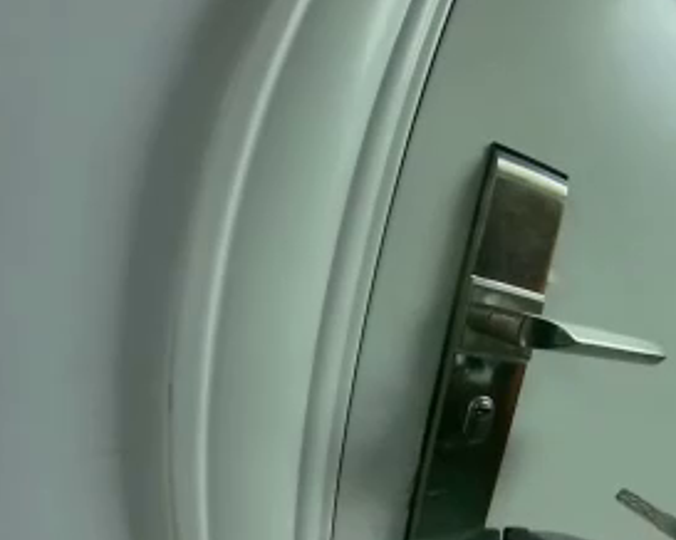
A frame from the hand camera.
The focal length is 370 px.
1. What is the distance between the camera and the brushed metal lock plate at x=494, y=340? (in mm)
About 247 millimetres.
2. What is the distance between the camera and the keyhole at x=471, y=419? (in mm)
About 246 millimetres.
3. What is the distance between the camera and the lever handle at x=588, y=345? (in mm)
About 193 millimetres.
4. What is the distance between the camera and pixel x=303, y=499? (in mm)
About 246 millimetres.
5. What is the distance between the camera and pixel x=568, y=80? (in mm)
About 261 millimetres.
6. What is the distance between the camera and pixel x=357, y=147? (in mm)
About 245 millimetres.
